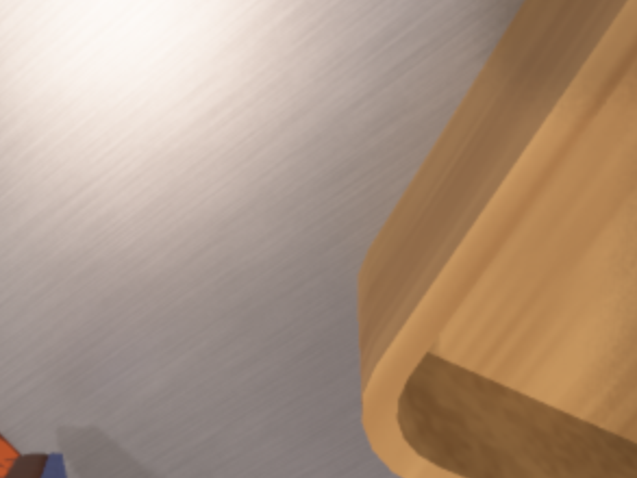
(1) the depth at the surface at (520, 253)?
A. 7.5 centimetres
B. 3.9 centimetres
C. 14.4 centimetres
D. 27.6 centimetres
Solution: C
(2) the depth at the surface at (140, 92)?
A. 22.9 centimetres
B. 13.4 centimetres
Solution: B
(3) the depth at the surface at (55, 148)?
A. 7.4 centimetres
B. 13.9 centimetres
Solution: B
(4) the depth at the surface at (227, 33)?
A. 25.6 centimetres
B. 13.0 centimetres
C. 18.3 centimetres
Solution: B
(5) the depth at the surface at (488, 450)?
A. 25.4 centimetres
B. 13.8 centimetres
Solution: B
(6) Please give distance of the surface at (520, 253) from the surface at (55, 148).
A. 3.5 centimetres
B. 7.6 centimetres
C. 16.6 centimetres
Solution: B
